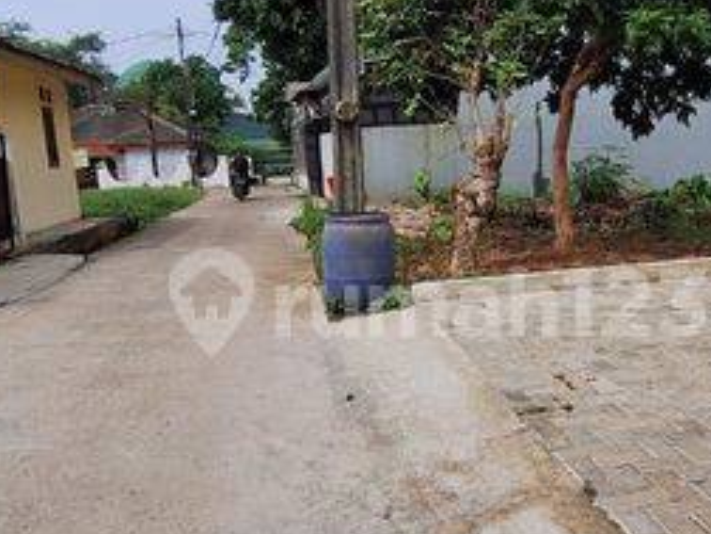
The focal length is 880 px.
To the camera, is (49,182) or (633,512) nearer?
(633,512)

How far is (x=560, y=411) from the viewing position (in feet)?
14.8

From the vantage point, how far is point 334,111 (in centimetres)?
832

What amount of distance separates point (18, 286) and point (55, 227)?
6.31m

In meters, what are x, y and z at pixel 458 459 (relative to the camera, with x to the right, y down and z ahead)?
(0.51, 0.93, 4.18)

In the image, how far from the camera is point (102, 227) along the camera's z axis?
1541 centimetres

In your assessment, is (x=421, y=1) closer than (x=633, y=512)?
No

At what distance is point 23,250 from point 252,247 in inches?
129

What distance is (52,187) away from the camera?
16.5 metres

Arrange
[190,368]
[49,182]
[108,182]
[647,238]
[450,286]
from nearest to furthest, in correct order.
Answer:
[190,368], [450,286], [647,238], [49,182], [108,182]

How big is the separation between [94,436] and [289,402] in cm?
113

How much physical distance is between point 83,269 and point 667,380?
8724 millimetres

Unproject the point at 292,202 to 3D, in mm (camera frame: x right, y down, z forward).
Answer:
(-1716, -1829, 25602)

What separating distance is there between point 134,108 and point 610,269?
5503cm

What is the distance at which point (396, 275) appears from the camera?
8479mm

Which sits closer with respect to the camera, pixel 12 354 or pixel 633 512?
pixel 633 512

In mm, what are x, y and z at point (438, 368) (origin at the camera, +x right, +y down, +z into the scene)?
(569, 677, 5746)

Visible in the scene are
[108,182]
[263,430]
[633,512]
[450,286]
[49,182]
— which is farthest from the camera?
[108,182]

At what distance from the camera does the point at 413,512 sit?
3638 mm

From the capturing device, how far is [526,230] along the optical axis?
11.6 metres

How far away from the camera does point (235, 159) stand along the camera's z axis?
30.0 metres

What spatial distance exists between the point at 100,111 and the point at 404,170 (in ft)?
155

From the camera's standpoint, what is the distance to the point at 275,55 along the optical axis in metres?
21.1
